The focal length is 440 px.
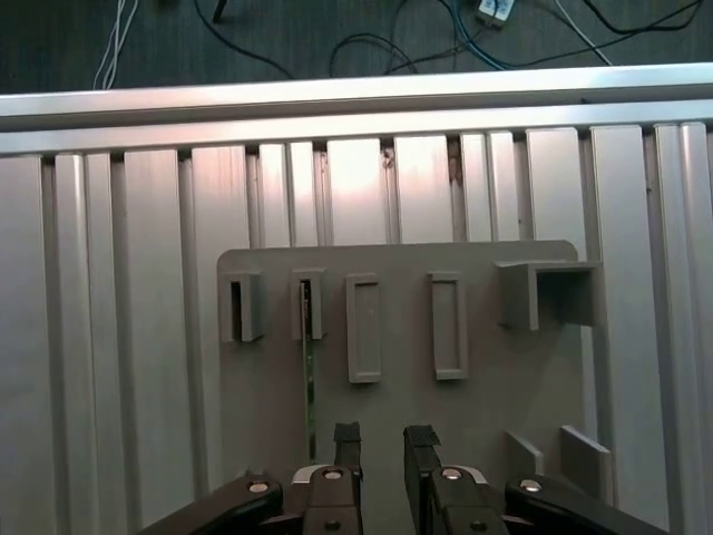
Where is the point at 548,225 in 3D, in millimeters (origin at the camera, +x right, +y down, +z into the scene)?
(115, -29, 260)

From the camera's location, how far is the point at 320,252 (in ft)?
0.82

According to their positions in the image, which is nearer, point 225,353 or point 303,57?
point 225,353

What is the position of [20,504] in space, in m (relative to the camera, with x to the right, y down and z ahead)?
(-0.190, 0.131, 0.249)

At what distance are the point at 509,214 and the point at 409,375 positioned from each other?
111 mm

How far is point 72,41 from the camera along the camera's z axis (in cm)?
110.6

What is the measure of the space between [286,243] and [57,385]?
156mm

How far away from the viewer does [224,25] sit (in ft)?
3.63

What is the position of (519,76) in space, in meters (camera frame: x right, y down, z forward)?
(0.099, -0.118, 0.262)

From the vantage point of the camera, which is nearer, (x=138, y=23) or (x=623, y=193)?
(x=623, y=193)

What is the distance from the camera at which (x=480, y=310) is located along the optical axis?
0.25 m

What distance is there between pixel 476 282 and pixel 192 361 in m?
0.17

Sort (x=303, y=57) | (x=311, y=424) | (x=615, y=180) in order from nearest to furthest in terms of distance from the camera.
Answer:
(x=311, y=424) → (x=615, y=180) → (x=303, y=57)

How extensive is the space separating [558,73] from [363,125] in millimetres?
122

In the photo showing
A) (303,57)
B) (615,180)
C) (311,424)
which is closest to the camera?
(311,424)

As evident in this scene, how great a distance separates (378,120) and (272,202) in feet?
0.26

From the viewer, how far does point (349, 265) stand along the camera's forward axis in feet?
0.81

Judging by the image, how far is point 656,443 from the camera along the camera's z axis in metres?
0.26

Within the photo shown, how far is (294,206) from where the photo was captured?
0.847 feet

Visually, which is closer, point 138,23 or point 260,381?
point 260,381

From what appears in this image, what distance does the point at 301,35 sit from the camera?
3.638 ft

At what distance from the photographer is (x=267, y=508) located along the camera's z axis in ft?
0.33

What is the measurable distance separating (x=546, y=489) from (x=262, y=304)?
176 millimetres
